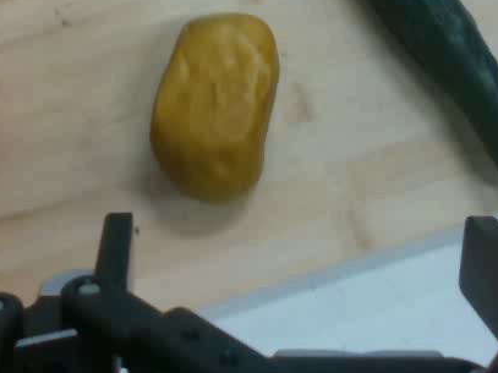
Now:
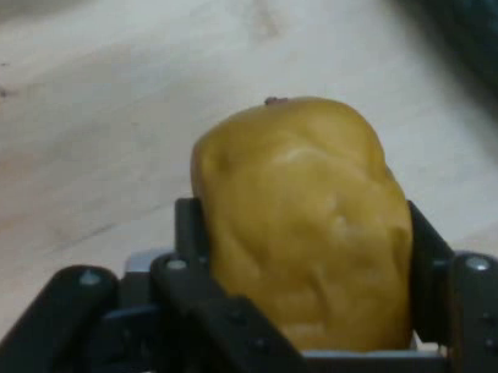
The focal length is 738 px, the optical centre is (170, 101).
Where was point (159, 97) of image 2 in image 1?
[172, 35]
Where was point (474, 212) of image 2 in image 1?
[386, 130]
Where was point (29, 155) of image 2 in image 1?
[78, 65]
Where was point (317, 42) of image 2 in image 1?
[286, 8]
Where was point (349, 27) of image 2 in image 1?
[309, 0]
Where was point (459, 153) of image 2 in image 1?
[379, 89]
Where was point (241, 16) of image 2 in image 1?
out of view
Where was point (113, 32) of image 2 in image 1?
out of view
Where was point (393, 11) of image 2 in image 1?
out of view
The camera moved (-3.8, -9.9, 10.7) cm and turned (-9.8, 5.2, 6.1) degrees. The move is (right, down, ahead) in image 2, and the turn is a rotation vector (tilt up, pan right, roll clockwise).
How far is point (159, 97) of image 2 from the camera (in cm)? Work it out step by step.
Same point in image 1: (172, 35)
Lens distortion: small
Corrected for the turn = (172, 35) rotated by (9.8, -5.2, -6.1) degrees = (90, -92)
Parallax in y = -92 - 97 = -189 px
Pixels from centre = -92 - 101 = -193 px
Depth = (focal length × move down - pixels from centre × move ahead) / parallax = (738 × (-9.9) - (-193) × 10.7) / (-189) = (-7306.2 - (-2065.1)) / (-189) = -5241.1 / (-189) = 27.7 cm
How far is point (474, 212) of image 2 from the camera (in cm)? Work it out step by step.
Same point in image 1: (386, 130)
Lens distortion: small
Corrected for the turn = (386, 130) rotated by (9.8, -5.2, -6.1) degrees = (312, -15)
Parallax in y = -15 - 212 = -227 px
Pixels from centre = -15 - 101 = -116 px
Depth = (focal length × move down - pixels from centre × move ahead) / parallax = (738 × (-9.9) - (-116) × 10.7) / (-227) = (-7306.2 - (-1241.2)) / (-227) = -6065 / (-227) = 26.7 cm
